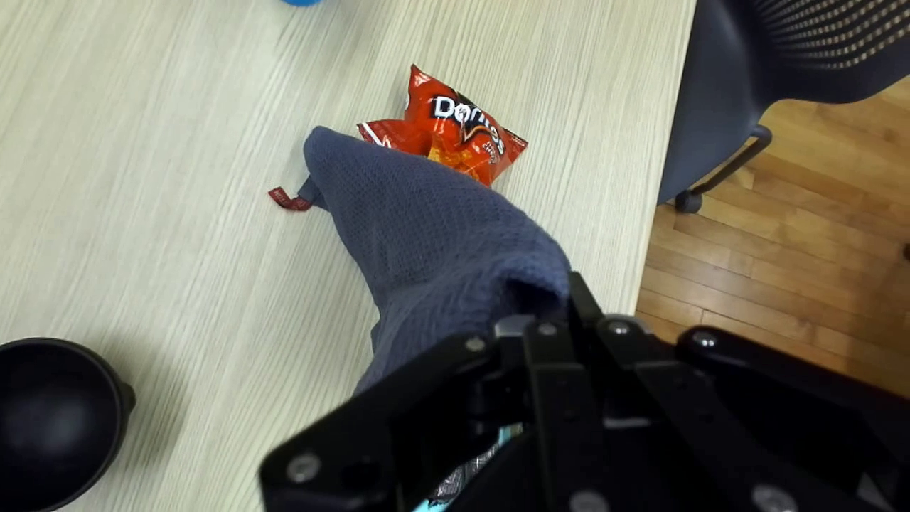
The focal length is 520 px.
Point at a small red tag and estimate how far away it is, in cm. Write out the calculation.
Location: (298, 205)
Edges: (269, 191), (306, 210)
Size in the image = √((306 − 269)² + (210 − 191)²) = 42 px
Actual size ≈ 3.7 cm
Distance from the camera = focal length × actual size ÷ size in the image = 520 × 3.7 ÷ 42 = 45.8 cm
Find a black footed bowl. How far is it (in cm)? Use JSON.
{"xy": [67, 400], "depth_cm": 41.1}
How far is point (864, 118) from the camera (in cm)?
146.0
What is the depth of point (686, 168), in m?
0.865
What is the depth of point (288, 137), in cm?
48.8
